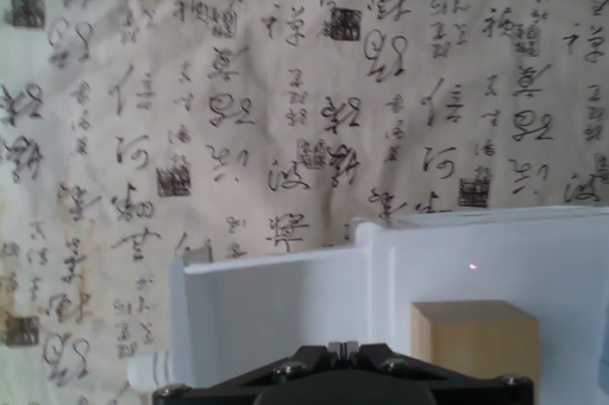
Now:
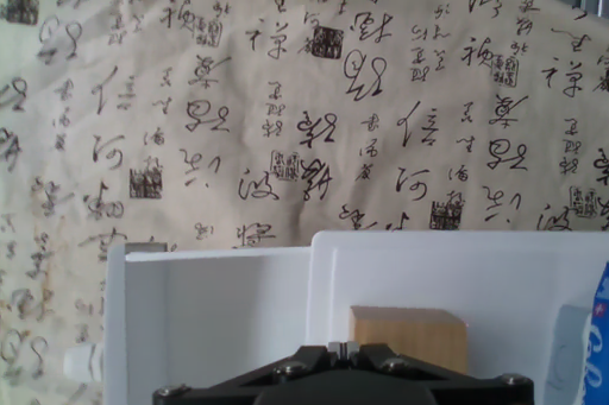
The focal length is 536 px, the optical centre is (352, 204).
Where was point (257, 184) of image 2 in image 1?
[286, 174]
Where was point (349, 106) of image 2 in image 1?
[371, 88]
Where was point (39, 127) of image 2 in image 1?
[59, 133]
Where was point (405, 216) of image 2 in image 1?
[433, 195]
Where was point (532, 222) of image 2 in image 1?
[559, 192]
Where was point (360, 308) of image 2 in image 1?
[423, 304]
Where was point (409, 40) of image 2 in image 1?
[429, 16]
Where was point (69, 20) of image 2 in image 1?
[78, 21]
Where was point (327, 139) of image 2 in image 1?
[352, 124]
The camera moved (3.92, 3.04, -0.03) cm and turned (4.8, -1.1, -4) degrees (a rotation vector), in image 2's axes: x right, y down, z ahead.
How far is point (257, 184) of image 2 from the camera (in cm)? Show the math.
Match in image 1: (286, 174)
Lens distortion: small
Corrected for the turn = (286, 174) rotated by (-4.8, 1.1, 4) degrees = (297, 215)
Disparity in x = 297 - 257 = 40 px
Pixels from centre = 297 - 352 = -55 px
Depth = (focal length · move right - pixels from centre · move ahead) / disparity = (536 · 3.92 - (-55) · (-0.03)) / 40 = (2101.12 - 1.65) / 40 = 2099.47 / 40 = 52.5 cm
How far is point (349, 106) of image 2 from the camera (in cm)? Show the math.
Match in image 1: (371, 88)
Lens distortion: small
Corrected for the turn = (371, 88) rotated by (-4.8, 1.1, 4) degrees = (387, 136)
Disparity in x = 387 - 349 = 38 px
Pixels from centre = 387 - 352 = 35 px
Depth = (focal length · move right - pixels from centre · move ahead) / disparity = (536 · 3.92 - 35 · (-0.03)) / 38 = (2101.12 - (-1.05)) / 38 = 2102.17 / 38 = 55.3 cm
